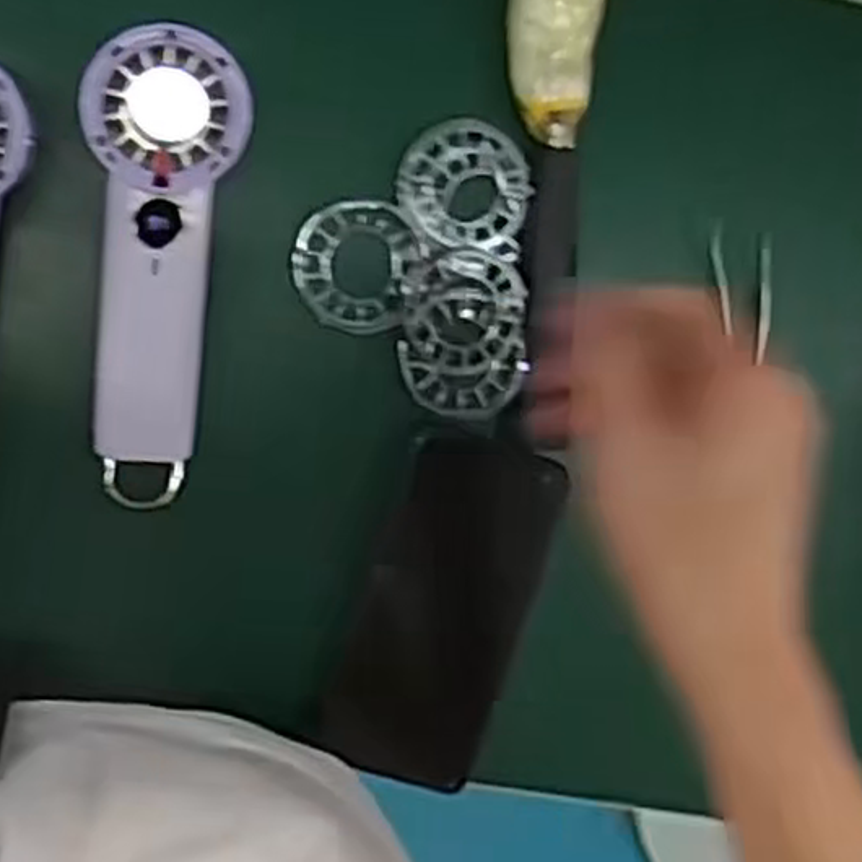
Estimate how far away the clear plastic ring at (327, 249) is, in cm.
54.1
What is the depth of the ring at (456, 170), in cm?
54.1
